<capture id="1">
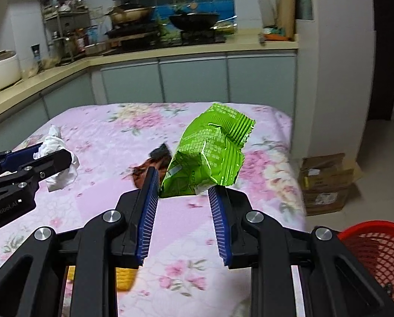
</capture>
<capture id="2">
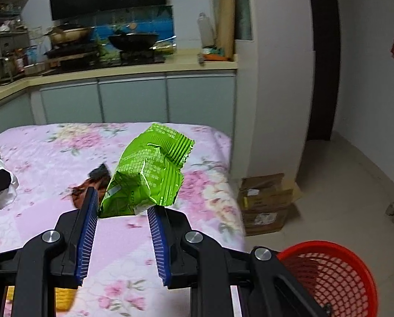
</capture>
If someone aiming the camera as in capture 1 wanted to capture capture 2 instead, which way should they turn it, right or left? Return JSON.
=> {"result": "right"}
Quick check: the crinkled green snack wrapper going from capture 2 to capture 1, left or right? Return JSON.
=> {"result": "right"}
